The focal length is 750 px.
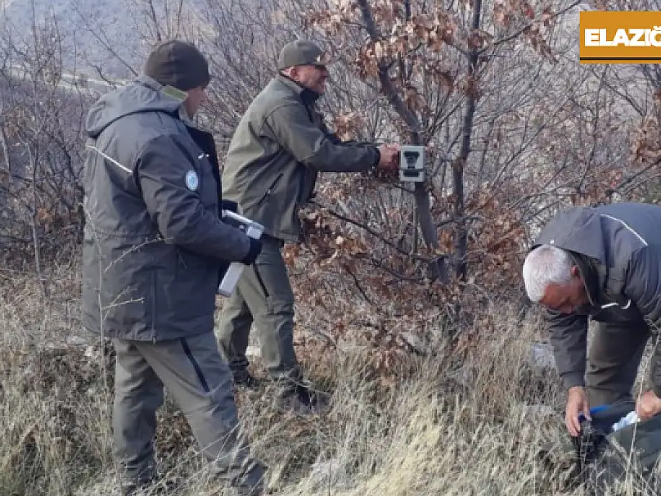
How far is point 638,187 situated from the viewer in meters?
4.69

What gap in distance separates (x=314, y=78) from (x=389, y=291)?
4.13 ft

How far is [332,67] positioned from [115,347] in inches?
139

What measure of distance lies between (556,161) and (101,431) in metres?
3.65

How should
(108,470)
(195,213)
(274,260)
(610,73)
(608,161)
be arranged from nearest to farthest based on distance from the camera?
(195,213)
(108,470)
(274,260)
(608,161)
(610,73)

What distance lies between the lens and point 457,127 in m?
4.72

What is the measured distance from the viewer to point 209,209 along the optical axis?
294 cm

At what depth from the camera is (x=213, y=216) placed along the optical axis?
2867mm

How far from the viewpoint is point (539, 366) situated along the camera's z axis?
4323mm

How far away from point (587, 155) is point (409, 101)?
1820 millimetres

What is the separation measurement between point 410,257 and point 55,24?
4473 millimetres

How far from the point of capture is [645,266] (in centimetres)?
267

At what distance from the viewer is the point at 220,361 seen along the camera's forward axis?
296 cm

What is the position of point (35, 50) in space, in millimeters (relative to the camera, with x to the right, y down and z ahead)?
(-2609, -1748, 6561)

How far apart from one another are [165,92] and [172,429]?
158 centimetres

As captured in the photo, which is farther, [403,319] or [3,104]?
[3,104]

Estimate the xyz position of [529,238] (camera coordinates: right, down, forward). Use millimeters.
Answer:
(1289, -61, 4880)

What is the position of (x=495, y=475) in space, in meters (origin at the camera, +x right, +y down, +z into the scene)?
(0.68, 0.94, 3.10)

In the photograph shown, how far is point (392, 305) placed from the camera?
4.38m

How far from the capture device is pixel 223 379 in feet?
9.63

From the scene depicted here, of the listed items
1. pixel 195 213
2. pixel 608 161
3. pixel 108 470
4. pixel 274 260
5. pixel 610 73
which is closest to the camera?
pixel 195 213

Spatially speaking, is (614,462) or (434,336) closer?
(614,462)

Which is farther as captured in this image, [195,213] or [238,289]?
[238,289]
